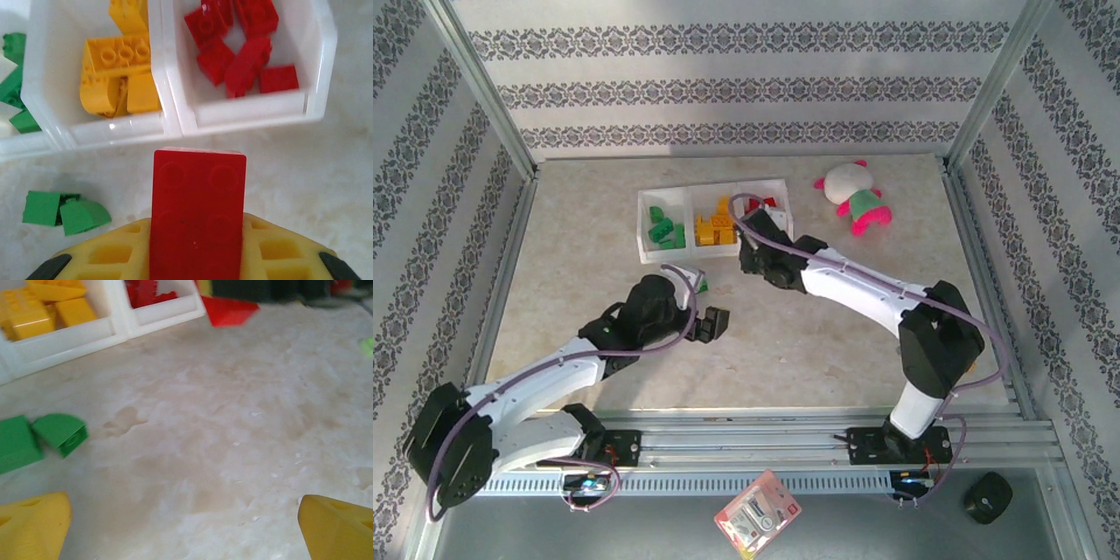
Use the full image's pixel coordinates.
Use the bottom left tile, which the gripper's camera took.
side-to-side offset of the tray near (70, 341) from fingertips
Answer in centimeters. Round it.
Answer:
11 cm left
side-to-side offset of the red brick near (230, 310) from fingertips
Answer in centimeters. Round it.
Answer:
3 cm right
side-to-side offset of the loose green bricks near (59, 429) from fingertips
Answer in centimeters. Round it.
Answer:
10 cm left
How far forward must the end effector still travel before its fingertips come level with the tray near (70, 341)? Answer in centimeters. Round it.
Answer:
approximately 17 cm
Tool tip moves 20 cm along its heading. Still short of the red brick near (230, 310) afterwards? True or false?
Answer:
false
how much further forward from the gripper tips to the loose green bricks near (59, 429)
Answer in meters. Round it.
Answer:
approximately 0.10 m
